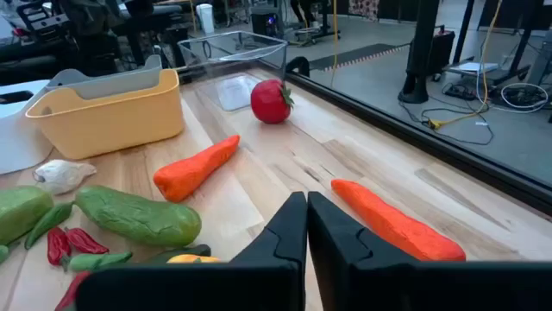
> Starting at the gripper's fingertips, how far do you go along each camera axis (x right, y down, z forward) to get to the carrot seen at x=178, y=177? Answer in cm as x, y, z.
-12.1, 0.3, 19.2
